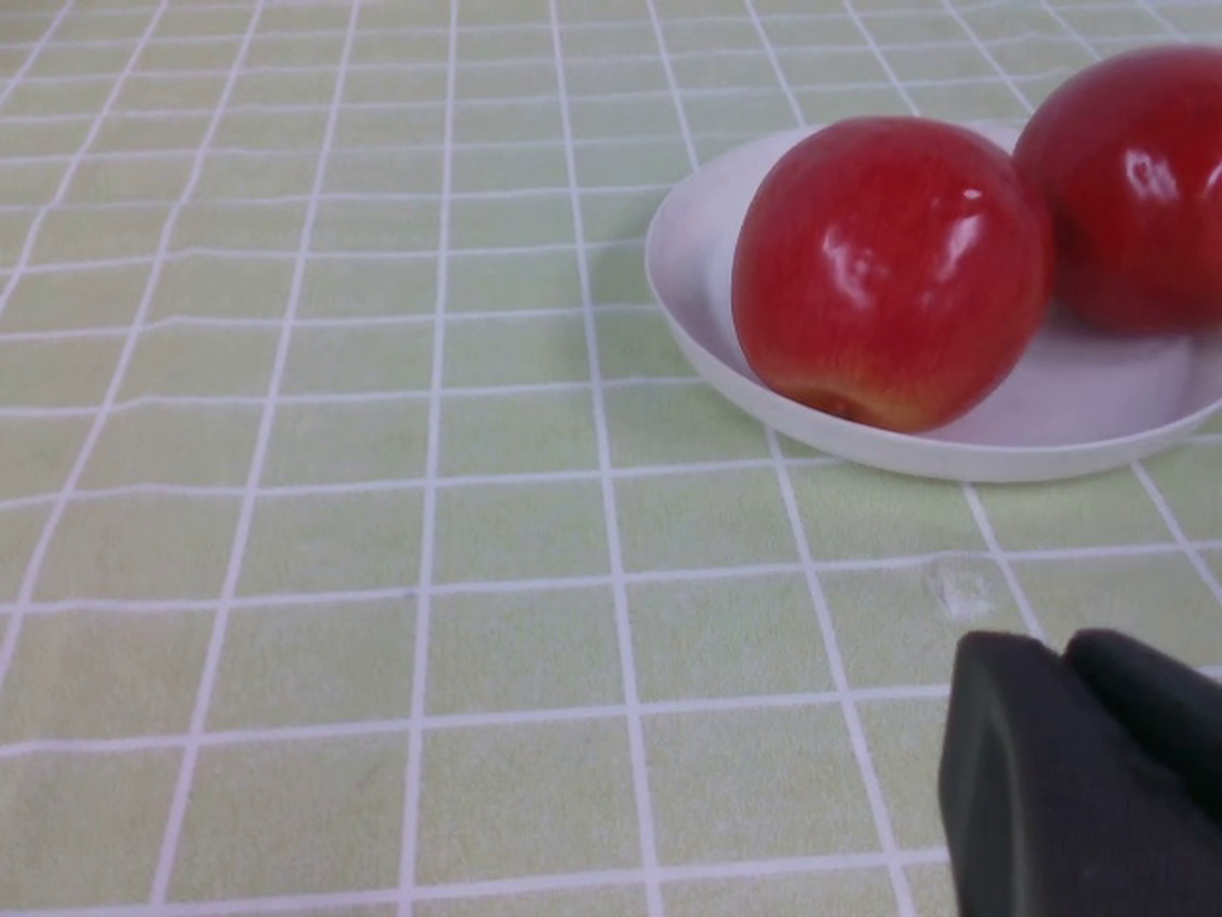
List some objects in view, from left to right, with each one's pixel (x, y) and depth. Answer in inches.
red apple: [888, 272], 10.9 in
white bowl: [1077, 402], 13.1 in
red apple: [1125, 155], 12.2 in

